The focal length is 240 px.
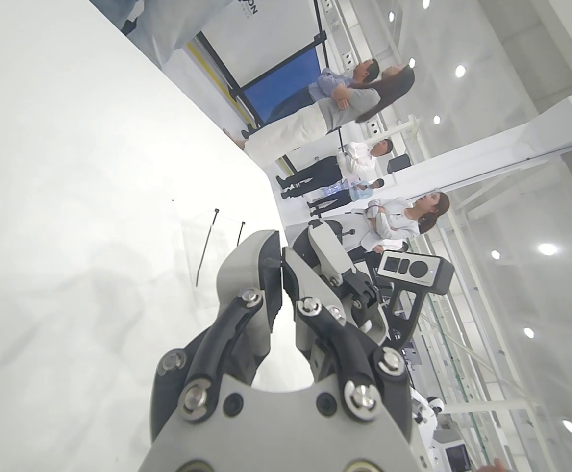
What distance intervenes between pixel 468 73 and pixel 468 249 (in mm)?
2537

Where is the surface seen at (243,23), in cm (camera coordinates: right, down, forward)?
(-33.2, -166.3, 175.6)

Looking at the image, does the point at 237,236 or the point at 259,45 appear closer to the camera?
the point at 237,236

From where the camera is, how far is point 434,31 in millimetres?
3082

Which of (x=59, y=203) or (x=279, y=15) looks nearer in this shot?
(x=59, y=203)

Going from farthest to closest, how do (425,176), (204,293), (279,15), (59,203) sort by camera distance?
(425,176), (279,15), (204,293), (59,203)

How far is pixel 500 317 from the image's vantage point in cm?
345.9

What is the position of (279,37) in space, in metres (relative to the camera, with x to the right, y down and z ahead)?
(-0.058, -1.692, 1.942)

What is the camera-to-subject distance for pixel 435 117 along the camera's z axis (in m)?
3.58

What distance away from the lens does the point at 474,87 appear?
9.269 ft

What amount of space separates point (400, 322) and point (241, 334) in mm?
211

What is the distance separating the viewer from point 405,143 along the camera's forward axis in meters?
3.90

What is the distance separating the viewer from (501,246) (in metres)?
3.25

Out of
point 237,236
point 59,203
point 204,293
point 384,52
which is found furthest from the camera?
point 384,52

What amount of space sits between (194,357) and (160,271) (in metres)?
0.20

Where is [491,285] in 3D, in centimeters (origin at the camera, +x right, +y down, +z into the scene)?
(315.9, 76.2, 352.6)

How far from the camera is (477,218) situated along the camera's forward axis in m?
3.58

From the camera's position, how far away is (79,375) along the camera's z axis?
14.0 cm

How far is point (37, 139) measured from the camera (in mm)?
156

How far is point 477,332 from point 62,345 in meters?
5.15

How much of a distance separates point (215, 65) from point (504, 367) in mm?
5450

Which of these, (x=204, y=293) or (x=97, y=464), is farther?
(x=204, y=293)

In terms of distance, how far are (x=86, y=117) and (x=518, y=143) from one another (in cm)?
345.8
